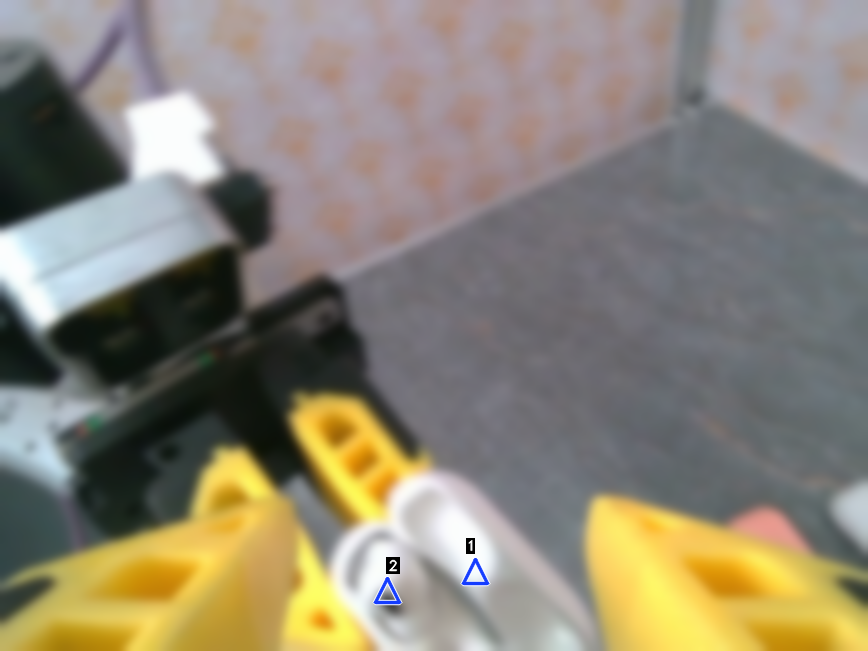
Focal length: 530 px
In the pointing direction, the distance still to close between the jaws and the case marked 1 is 14 mm.
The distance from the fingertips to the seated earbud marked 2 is 39 mm.
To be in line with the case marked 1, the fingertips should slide 8 mm to the right.
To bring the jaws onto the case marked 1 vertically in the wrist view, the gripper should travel 31 mm down.
